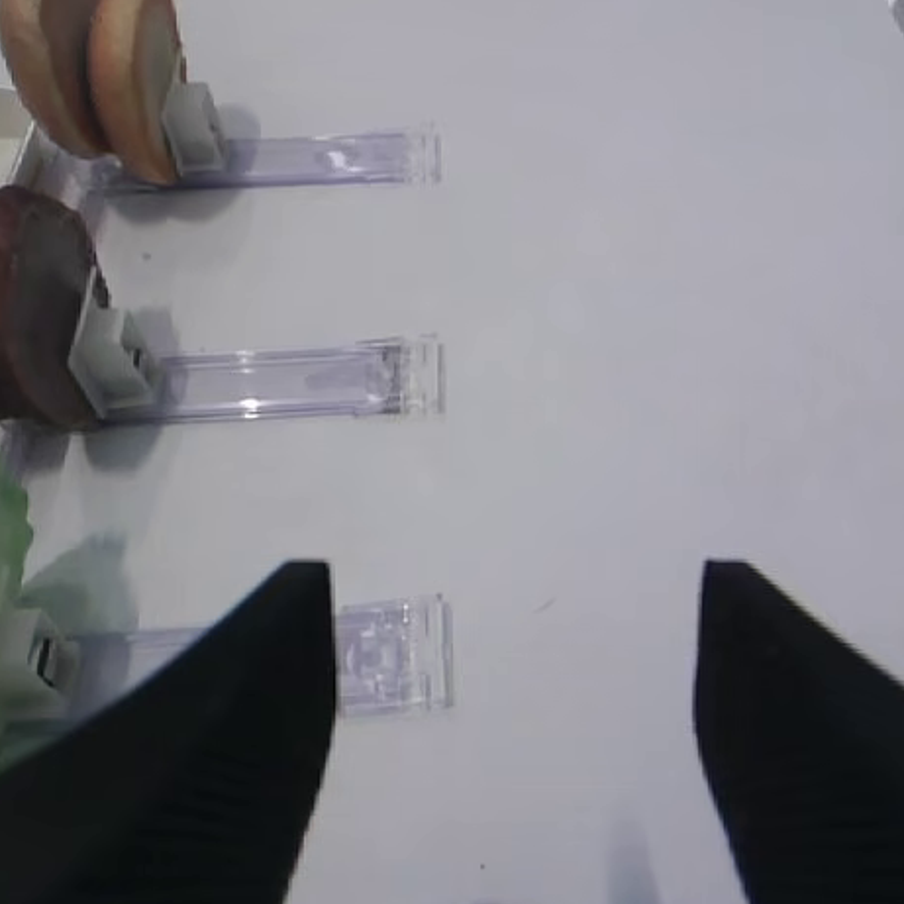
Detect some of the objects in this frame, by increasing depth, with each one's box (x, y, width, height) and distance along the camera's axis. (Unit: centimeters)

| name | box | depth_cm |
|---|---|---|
| clear plastic rail | [16, 594, 439, 141] | 33.6 |
| clear plastic rail | [104, 337, 339, 89] | 41.1 |
| clear plastic rail | [88, 127, 353, 69] | 49.7 |

